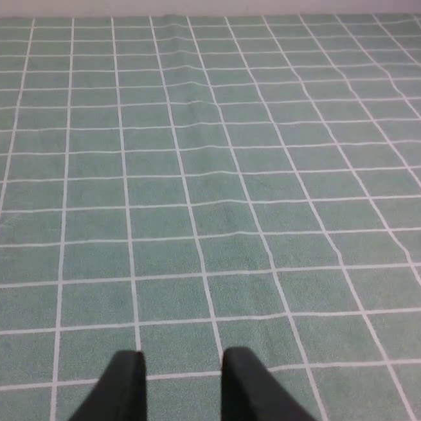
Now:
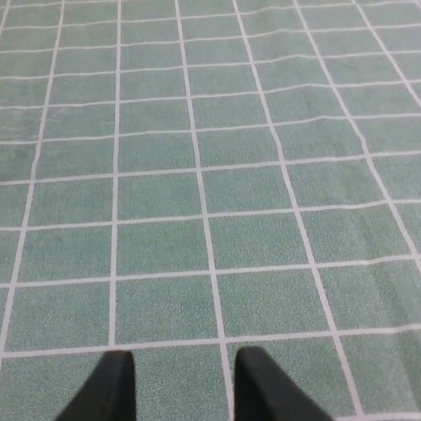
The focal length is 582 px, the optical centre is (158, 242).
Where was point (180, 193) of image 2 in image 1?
[116, 301]
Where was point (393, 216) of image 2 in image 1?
[290, 328]
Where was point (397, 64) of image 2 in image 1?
[303, 183]
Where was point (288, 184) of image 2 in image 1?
[208, 295]
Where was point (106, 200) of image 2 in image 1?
[51, 306]
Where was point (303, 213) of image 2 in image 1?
[218, 323]
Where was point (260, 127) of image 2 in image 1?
[187, 239]
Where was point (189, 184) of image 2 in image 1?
[124, 292]
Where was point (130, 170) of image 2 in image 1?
[73, 278]
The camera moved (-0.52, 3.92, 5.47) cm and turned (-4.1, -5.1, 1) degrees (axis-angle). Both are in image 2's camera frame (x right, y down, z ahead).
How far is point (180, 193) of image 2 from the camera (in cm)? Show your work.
Match in image 1: (116, 301)
Lens distortion: small
With the camera's turn undone = (116, 301) rotated by (4.1, 5.1, -1) degrees = (169, 259)
Shift in y = 259 - 193 = 66 px
Pixels from centre = 259 - 242 = 17 px
Depth = (focal length × move down - pixels from centre × move ahead) / shift = (582 × 3.92 - 17 × 5.47) / 66 = (2281.44 - 92.99) / 66 = 2188.45 / 66 = 33.2 cm
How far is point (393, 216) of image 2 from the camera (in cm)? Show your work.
Match in image 1: (290, 328)
Lens distortion: small
With the camera's turn undone = (290, 328) rotated by (4.1, 5.1, -1) degrees = (346, 285)
Shift in y = 285 - 216 = 69 px
Pixels from centre = 285 - 242 = 43 px
Depth = (focal length × move down - pixels from centre × move ahead) / shift = (582 × 3.92 - 43 × 5.47) / 69 = (2281.44 - 235.21) / 69 = 2046.23 / 69 = 29.7 cm
